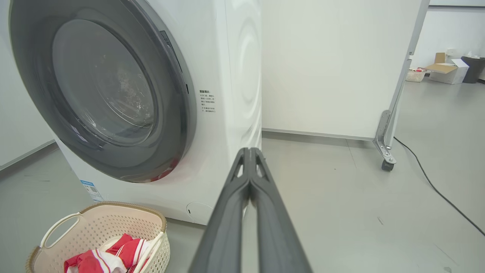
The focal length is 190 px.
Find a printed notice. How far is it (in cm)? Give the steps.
Pixel: (207, 101)
Edges: (206, 90), (209, 112)
Size in pixels = √((209 − 206)² + (112 − 90)²) = 22 px
Physical size ≈ 4.2 cm
Distance from the camera = focal length × physical size / size in pixels = 190 × 4.2 / 22 = 36.3 cm
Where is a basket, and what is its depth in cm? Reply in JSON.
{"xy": [108, 219], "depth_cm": 55.4}
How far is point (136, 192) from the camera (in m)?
0.58
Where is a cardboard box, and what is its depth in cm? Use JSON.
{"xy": [448, 73], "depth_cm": 212.8}
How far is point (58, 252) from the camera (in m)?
0.45
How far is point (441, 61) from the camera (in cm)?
224.7
